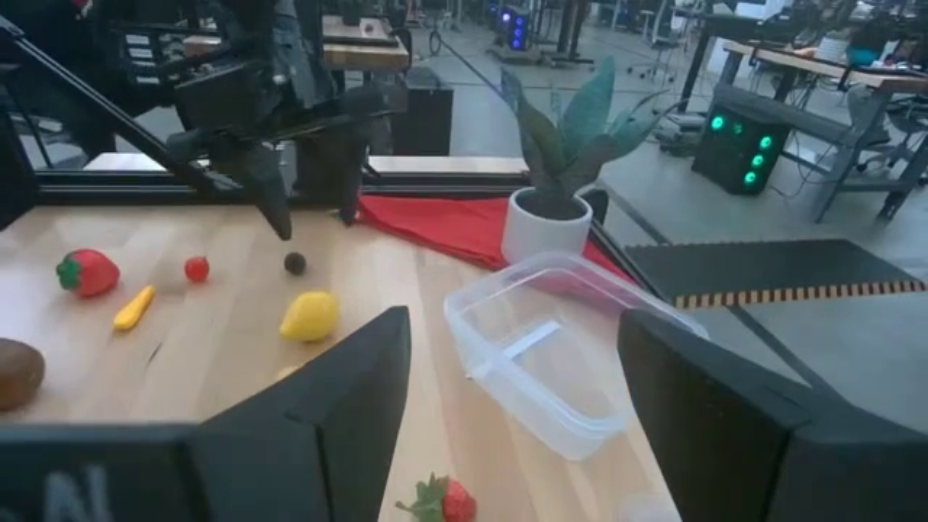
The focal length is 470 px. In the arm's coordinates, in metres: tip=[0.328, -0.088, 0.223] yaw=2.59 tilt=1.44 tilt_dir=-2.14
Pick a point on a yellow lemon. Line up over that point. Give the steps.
Yellow lemon: at (311, 318)
Going straight down, the gripper lands: below the picture
Error right in the picture: about -0.125 m
Error up in the picture: about 0.252 m
Picture right, in the arm's axes = (cos(yaw), sin(yaw)) = (cos(2.59), sin(2.59)) = (-0.852, 0.524)
Picture up, in the arm's axes = (-sin(yaw), cos(yaw)) = (-0.524, -0.852)
Move = error right * picture right + error up * picture up = -0.125 * (-0.852, 0.524) + 0.252 * (-0.524, -0.852) = (-0.026, -0.280) m
Goal = tip + move = (0.328, -0.088) + (-0.026, -0.280) = (0.302, -0.368) m
Length of the move = sqrt((-0.026)^2 + (-0.280)^2) = 0.281 m
Already lined up (within 0.02 m)? 0.281 >= 0.02, so no
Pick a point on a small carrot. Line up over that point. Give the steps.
Small carrot: at (131, 313)
Going straight down, the gripper lands: below the picture
Error right in the picture: about -0.295 m
Error up in the picture: about 0.264 m
Picture right, in the arm's axes = (cos(yaw), sin(yaw)) = (cos(2.59), sin(2.59)) = (-0.852, 0.524)
Picture up, in the arm's axes = (-sin(yaw), cos(yaw)) = (-0.524, -0.852)
Move = error right * picture right + error up * picture up = -0.295 * (-0.852, 0.524) + 0.264 * (-0.524, -0.852) = (0.113, -0.380) m
Goal = tip + move = (0.328, -0.088) + (0.113, -0.380) = (0.441, -0.468) m
Length of the move = sqrt(0.113^2 + (-0.380)^2) = 0.396 m
Already lined up (within 0.02 m)? 0.396 >= 0.02, so no
